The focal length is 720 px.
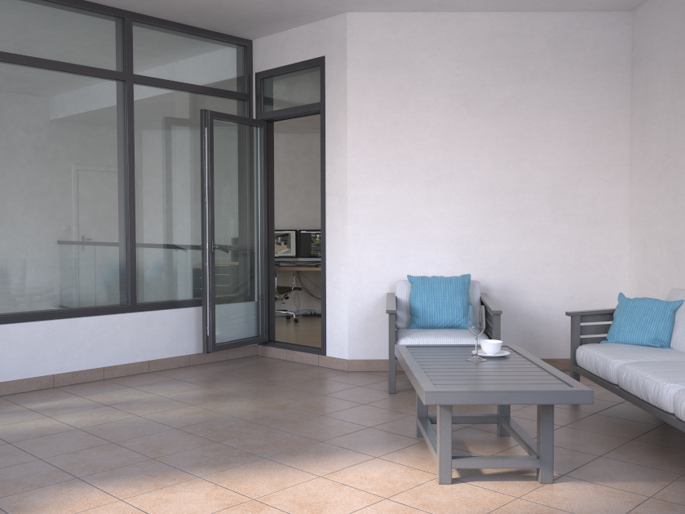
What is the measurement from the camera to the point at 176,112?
6085mm

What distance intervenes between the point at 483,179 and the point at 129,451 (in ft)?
11.5

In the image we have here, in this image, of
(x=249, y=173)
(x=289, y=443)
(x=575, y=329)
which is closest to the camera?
(x=289, y=443)

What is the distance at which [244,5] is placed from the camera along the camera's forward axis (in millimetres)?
5610

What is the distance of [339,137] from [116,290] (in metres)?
2.17

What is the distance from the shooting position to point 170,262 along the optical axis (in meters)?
6.08

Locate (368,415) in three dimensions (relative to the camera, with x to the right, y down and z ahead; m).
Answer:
(0.16, 0.99, 4.49)

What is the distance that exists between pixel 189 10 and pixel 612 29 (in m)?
3.38

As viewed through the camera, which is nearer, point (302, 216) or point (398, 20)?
point (398, 20)

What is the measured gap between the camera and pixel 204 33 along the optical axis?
20.5 ft

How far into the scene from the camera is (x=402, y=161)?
5863 millimetres

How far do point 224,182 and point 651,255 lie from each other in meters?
3.46

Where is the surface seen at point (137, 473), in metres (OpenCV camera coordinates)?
(-0.97, 1.03, 3.40)

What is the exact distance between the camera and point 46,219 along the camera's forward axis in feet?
17.4

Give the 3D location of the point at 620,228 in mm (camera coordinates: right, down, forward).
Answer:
(2261, -235, 5923)

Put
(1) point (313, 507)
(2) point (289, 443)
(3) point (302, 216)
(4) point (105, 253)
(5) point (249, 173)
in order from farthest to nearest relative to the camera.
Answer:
(3) point (302, 216), (5) point (249, 173), (4) point (105, 253), (2) point (289, 443), (1) point (313, 507)

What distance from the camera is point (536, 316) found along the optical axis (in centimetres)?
593

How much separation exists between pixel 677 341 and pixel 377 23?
129 inches

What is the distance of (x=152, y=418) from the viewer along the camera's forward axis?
4.42 meters

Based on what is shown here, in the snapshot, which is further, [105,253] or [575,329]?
[105,253]

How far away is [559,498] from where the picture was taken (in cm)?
310

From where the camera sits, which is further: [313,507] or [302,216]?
[302,216]

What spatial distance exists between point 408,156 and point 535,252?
1292 mm
